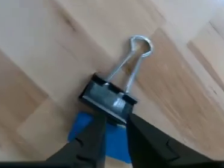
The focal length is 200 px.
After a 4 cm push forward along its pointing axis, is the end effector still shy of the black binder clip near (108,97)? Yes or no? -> no
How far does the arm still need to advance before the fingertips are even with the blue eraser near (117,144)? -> roughly 0.6 cm
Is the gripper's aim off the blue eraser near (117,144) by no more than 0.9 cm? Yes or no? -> no
